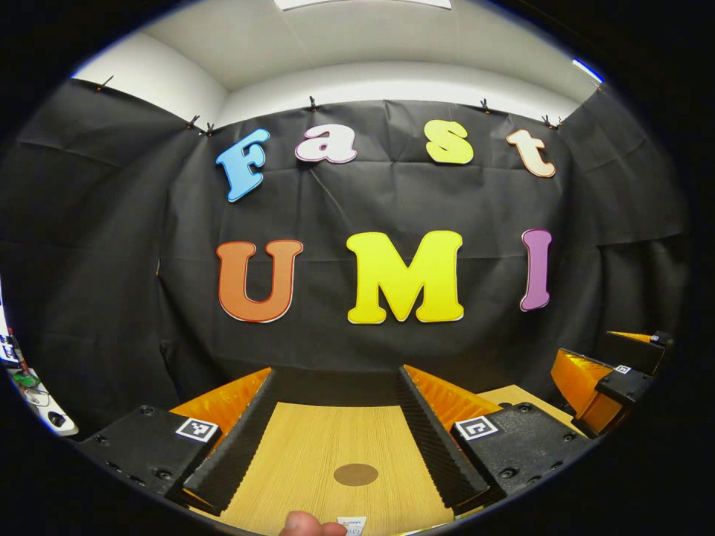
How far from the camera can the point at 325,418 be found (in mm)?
623

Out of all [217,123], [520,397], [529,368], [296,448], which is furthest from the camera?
[217,123]

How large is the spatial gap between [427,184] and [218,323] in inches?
39.62

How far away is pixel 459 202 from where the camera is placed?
2.729ft

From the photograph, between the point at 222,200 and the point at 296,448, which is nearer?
the point at 296,448

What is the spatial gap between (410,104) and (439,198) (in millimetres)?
659

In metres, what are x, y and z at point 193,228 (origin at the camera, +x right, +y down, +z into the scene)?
(-0.679, -0.189, 0.813)

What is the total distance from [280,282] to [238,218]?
1.189 feet

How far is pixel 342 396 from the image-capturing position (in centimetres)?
76.3

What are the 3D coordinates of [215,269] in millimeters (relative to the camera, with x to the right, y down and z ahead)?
(-551, 3, 815)

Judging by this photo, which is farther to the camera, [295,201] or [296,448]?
[295,201]

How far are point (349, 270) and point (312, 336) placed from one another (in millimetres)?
289

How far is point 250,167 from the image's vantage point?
908 mm

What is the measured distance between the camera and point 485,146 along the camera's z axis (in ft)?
3.006

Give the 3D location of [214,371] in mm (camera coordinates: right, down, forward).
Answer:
(-571, 478, 751)

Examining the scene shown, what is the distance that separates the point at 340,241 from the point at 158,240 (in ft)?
2.599

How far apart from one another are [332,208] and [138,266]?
82.6 centimetres

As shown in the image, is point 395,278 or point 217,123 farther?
point 217,123

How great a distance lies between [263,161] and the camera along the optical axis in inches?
35.75

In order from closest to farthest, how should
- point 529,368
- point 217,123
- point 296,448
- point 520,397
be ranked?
point 296,448
point 520,397
point 529,368
point 217,123

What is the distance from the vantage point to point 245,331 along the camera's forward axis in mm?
771

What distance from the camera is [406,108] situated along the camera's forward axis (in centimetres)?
92.8

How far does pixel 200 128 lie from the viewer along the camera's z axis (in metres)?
1.015
